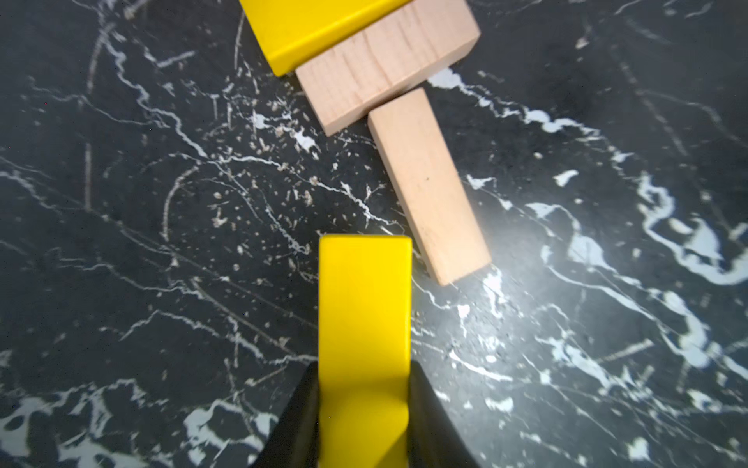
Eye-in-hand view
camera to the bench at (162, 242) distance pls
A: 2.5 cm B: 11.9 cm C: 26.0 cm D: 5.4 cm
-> B
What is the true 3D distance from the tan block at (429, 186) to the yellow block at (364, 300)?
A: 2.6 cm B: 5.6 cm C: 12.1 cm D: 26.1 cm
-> B
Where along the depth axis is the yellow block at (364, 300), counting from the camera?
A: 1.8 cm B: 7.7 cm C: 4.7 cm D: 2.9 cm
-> B
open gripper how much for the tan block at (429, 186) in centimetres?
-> 2.7 cm
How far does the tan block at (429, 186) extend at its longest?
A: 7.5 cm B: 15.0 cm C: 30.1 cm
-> A
